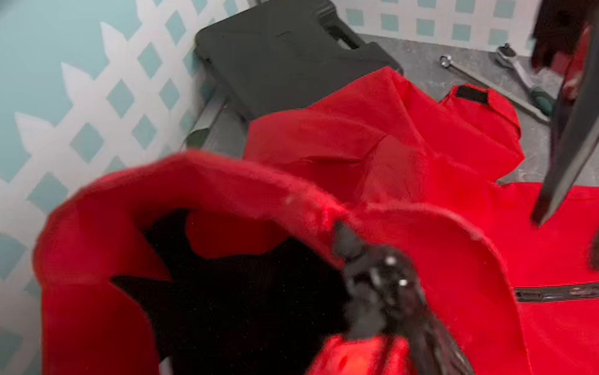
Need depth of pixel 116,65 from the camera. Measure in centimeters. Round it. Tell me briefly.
Roughly 51 cm from the viewpoint.
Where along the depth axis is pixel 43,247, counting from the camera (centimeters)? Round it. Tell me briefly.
Around 14 cm.
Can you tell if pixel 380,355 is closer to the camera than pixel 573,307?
Yes
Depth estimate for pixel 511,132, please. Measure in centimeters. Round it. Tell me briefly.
Roughly 47 cm.
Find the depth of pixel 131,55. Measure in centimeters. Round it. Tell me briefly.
The camera is 52 cm from pixel 131,55.
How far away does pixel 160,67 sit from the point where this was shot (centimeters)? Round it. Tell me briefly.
Roughly 57 cm.
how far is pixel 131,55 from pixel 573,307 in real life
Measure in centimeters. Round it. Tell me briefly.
Roughly 53 cm.
